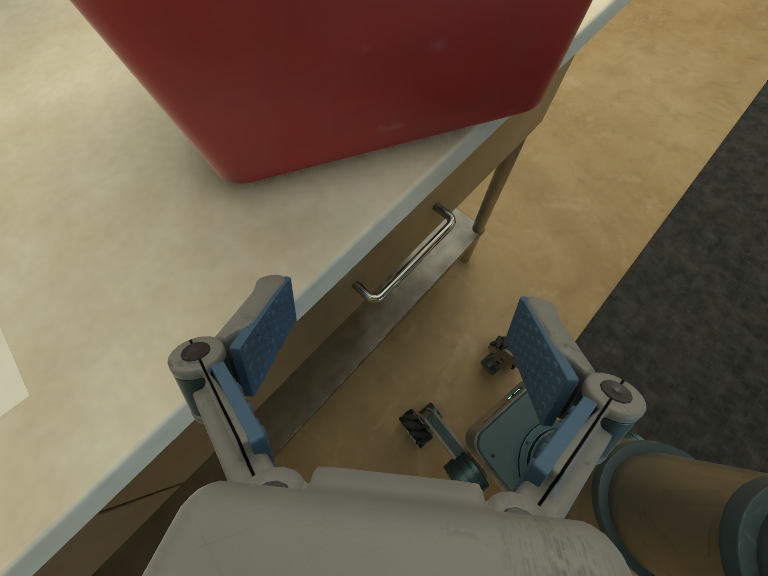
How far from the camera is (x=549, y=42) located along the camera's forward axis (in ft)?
0.827

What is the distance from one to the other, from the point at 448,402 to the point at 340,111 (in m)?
0.983

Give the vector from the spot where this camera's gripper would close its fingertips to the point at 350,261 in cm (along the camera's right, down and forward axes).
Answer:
(-4.0, -3.4, 15.5)

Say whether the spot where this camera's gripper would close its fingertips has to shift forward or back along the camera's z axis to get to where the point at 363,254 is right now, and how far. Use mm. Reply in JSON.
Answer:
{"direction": "forward", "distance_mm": 168}

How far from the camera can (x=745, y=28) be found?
161.9cm

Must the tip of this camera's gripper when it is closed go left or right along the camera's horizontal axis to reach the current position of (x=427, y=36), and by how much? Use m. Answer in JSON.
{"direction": "right", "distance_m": 0.024}

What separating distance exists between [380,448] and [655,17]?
8.594 ft

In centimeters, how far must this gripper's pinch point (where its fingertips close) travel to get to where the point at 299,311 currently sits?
16.6

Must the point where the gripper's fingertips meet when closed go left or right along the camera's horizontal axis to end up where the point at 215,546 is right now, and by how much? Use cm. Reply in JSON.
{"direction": "left", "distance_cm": 3.2}

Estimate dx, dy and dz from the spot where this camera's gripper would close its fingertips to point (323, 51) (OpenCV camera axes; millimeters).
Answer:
(-50, -173, 76)

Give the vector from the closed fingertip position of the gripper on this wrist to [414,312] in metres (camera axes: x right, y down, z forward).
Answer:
(0.108, 0.084, 1.023)

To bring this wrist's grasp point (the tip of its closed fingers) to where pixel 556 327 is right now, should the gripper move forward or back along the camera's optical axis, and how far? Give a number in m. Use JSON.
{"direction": "back", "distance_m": 0.027}

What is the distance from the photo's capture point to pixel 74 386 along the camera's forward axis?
241 millimetres

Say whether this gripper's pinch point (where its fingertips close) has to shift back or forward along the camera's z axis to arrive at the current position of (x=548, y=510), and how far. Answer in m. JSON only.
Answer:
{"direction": "back", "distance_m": 0.068}

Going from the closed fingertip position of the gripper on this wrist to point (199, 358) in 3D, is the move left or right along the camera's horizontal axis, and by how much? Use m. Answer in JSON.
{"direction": "left", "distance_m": 0.061}

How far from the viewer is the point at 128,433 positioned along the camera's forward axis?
0.227 m

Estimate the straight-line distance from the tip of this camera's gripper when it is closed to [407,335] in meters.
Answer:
1.010

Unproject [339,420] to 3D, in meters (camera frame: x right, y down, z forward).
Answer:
(-0.151, 0.450, 1.037)

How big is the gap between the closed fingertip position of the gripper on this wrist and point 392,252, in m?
0.293

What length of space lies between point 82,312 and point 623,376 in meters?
1.351
